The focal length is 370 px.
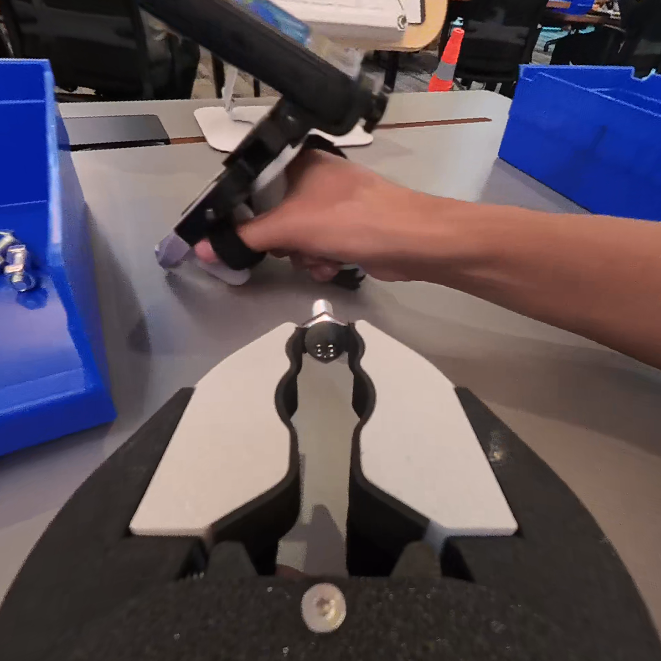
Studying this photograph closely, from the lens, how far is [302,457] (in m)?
0.193

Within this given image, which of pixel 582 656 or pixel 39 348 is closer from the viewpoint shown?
pixel 582 656

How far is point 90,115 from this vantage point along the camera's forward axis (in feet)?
1.677

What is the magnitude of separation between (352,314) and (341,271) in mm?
35

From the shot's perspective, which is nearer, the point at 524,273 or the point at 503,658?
the point at 503,658

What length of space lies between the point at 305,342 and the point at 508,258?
0.451 ft

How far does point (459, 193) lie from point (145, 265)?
1.145ft

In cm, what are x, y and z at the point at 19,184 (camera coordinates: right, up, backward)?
(-26.8, 12.5, -32.4)

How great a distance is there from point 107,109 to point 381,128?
0.392 metres

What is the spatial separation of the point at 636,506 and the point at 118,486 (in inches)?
9.46

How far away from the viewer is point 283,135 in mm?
200

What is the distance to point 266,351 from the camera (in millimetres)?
109

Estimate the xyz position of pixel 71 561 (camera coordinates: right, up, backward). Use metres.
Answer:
(-0.041, -0.037, -0.056)

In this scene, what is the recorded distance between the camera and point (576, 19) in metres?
2.723

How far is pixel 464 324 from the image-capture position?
277 mm

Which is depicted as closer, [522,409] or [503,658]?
[503,658]

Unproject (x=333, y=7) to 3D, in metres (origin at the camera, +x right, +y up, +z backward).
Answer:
(0.003, 0.334, -0.403)

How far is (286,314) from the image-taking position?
0.267 metres

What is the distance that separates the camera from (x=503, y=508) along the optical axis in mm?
64

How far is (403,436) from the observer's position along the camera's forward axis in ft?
0.260

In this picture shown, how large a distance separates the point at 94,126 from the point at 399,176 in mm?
390
